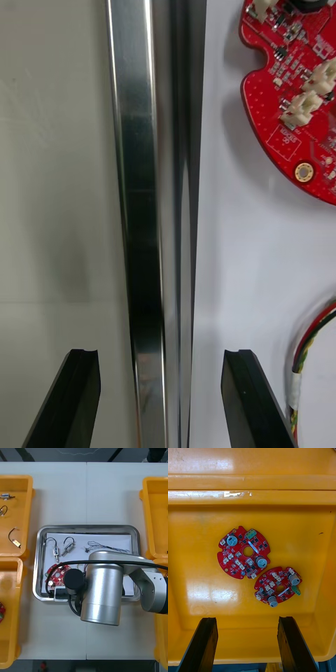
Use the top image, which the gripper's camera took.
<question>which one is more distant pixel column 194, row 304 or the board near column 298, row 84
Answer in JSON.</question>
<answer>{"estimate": "pixel column 194, row 304"}</answer>
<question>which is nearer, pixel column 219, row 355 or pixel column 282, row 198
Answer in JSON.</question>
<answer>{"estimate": "pixel column 282, row 198"}</answer>
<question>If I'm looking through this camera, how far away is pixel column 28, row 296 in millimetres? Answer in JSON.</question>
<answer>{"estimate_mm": 121}</answer>
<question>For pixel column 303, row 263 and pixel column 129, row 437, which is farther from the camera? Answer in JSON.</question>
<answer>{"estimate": "pixel column 129, row 437"}</answer>
